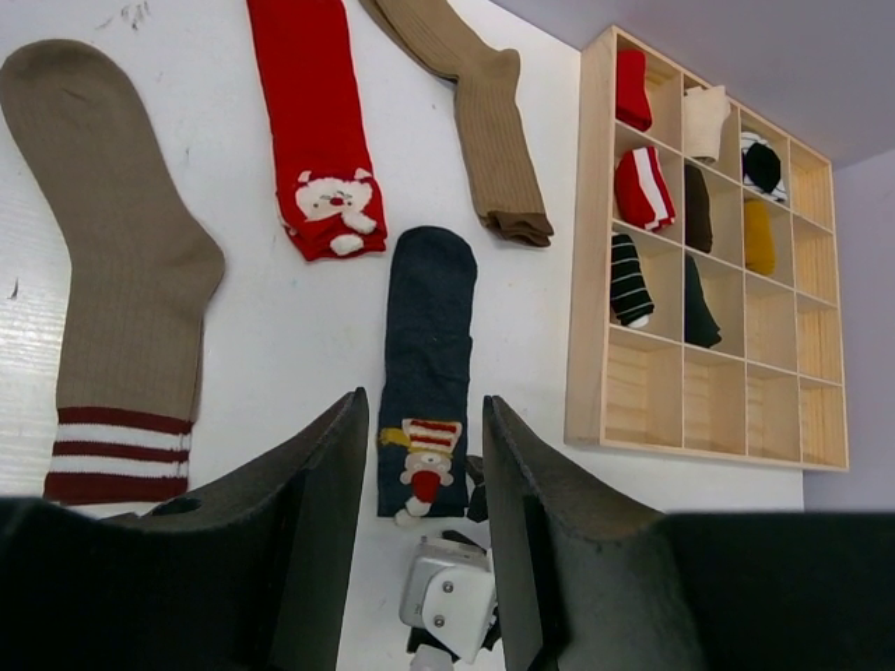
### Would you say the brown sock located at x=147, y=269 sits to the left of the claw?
Yes.

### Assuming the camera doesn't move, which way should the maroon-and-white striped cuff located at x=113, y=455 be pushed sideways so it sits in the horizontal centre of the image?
right

